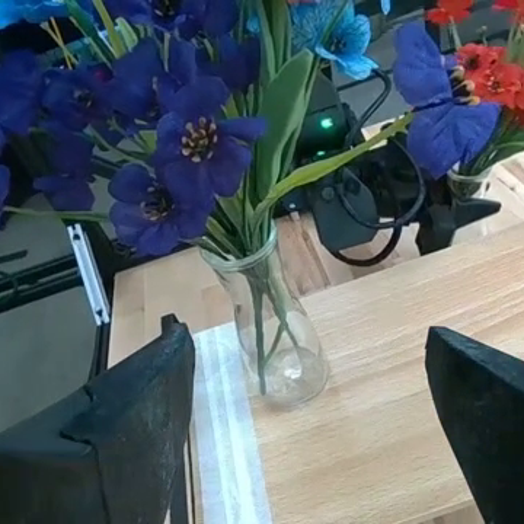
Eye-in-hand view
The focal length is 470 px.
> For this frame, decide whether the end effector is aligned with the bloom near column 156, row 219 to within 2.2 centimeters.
no
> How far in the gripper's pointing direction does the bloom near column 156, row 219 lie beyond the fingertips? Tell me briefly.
5.4 centimeters or so.
